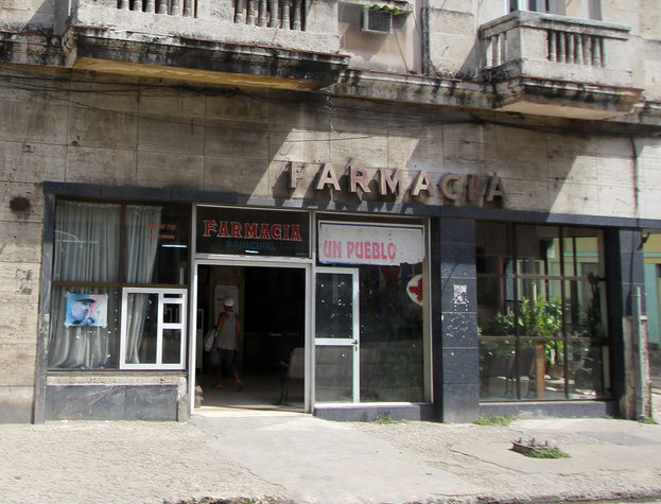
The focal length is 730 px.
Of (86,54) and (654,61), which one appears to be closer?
(86,54)

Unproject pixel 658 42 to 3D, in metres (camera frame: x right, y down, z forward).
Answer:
(5.79, -3.69, 12.70)

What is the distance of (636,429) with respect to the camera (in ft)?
37.0

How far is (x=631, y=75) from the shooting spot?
11.7 metres

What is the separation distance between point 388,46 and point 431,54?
27.0 inches

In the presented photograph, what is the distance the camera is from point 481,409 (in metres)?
11.3

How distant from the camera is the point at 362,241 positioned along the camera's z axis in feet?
36.3

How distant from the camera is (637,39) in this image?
1255cm

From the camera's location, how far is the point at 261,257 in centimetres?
1058

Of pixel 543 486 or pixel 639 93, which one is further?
pixel 639 93

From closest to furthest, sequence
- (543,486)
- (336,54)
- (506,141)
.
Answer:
(543,486), (336,54), (506,141)

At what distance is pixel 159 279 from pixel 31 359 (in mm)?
1915

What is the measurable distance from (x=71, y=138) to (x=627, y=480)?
26.2 feet

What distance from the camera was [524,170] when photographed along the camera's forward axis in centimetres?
1166

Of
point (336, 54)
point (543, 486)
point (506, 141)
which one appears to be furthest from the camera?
point (506, 141)

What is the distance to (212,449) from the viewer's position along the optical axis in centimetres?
854

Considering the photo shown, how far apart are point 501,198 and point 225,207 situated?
171 inches

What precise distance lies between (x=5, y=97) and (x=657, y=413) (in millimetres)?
11675

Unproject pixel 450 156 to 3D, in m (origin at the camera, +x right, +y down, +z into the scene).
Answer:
(1.86, -1.49, 11.27)

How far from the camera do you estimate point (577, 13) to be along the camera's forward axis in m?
12.3

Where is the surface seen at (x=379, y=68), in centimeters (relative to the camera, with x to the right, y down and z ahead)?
(74, -277, 1095)

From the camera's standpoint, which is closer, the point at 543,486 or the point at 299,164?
the point at 543,486

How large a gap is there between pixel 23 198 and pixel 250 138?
3.09 metres
